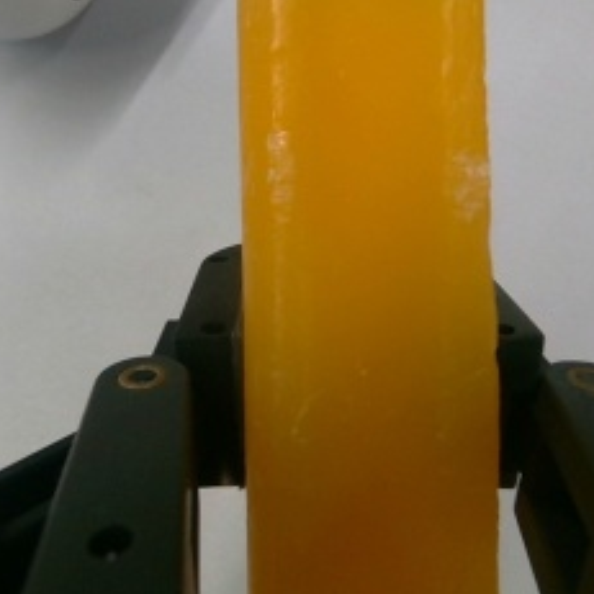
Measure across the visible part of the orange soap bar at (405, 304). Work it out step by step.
Physical size ≈ 3.3 cm
Edge pixels: (246, 307), (493, 303)
Size in pixels = √((493 − 246)² + (307 − 303)²) = 247 px
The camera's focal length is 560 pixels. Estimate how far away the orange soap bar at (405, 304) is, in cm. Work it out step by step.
Distance = focal length × physical size ÷ size in pixels = 560 × 3.3 ÷ 247 = 7.5 cm
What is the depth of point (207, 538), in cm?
19.2
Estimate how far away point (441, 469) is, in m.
0.07
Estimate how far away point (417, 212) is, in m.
0.07
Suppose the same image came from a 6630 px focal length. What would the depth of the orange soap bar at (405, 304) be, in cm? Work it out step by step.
Distance = focal length × physical size ÷ size in pixels = 6630 × 3.3 ÷ 247 = 88.6 cm
